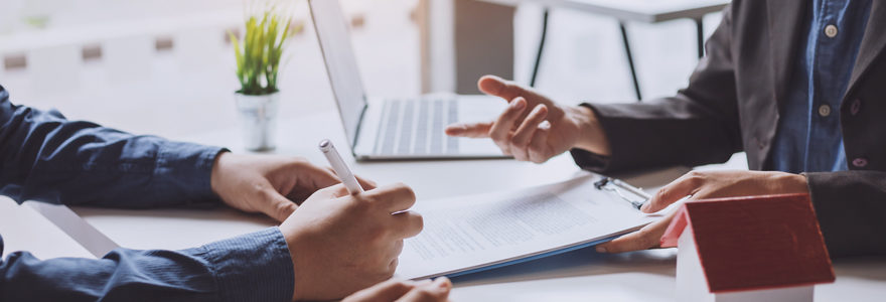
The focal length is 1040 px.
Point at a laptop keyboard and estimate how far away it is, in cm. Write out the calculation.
Location: (417, 127)
Edges: (376, 136), (457, 120)
Span in pixels = √((457 - 376)² + (136 - 120)²) = 83 px
Actual span ≈ 11.8 cm
Depth = focal length × actual span / span in pixels = 1040 × 11.8 / 83 = 147.9 cm
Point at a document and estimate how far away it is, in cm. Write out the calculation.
Location: (513, 227)
Edges: (403, 249), (654, 218)
Span in pixels = √((654 - 403)² + (249 - 218)²) = 253 px
Actual span ≈ 25.1 cm
Depth = focal length × actual span / span in pixels = 1040 × 25.1 / 253 = 103.2 cm
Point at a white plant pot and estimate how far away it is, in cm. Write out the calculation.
Location: (258, 120)
Edges: (256, 96), (261, 150)
Span in pixels = √((261 - 256)² + (150 - 96)²) = 54 px
Actual span ≈ 7.4 cm
Depth = focal length × actual span / span in pixels = 1040 × 7.4 / 54 = 142.5 cm
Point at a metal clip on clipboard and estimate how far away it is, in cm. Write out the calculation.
Location: (623, 190)
Edges: (594, 182), (647, 200)
Span in pixels = √((647 - 594)² + (200 - 182)²) = 56 px
Actual span ≈ 6.1 cm
Depth = focal length × actual span / span in pixels = 1040 × 6.1 / 56 = 113.3 cm
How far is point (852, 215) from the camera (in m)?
0.992
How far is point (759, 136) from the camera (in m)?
1.276
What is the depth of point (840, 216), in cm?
99.4
